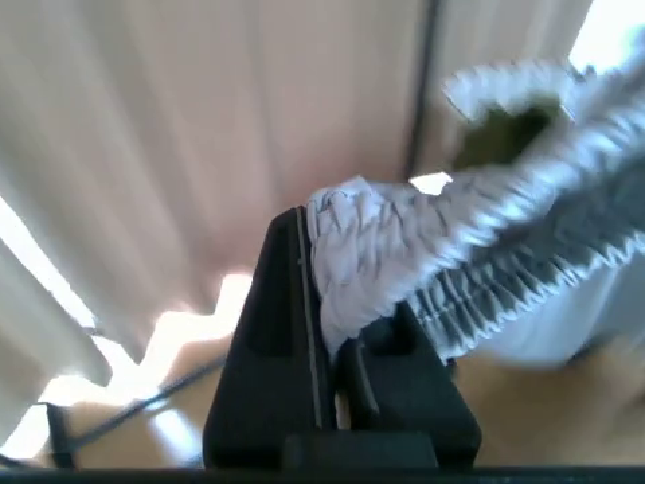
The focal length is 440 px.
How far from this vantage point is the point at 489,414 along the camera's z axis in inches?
33.45

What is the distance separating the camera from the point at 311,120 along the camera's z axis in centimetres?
78.5

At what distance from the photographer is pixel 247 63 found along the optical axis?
0.630m

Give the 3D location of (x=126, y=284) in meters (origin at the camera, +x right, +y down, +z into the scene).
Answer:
(-0.366, 0.079, 0.780)

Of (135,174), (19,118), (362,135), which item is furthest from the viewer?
(362,135)

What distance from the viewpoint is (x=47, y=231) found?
0.592 m

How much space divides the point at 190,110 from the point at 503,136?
435mm

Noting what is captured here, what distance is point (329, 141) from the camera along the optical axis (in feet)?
2.768

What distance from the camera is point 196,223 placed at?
30.67 inches

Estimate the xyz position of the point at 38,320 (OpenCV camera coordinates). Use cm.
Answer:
(-47.8, 13.2, 68.7)

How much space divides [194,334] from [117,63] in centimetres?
62.2

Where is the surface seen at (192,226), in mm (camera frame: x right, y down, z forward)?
(-238, -29, 775)

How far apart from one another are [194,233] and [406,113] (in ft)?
1.650

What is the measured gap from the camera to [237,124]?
684mm

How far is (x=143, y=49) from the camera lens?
21.55 inches

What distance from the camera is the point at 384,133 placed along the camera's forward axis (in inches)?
36.51

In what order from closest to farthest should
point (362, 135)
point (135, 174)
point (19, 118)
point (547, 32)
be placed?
point (19, 118), point (135, 174), point (362, 135), point (547, 32)

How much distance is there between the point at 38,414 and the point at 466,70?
115.9cm

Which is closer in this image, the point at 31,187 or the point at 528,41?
the point at 31,187

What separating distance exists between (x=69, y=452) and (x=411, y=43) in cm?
101.7

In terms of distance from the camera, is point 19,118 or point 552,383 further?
point 552,383

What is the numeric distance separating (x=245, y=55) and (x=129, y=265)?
0.420 metres

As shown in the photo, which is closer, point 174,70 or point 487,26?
point 174,70
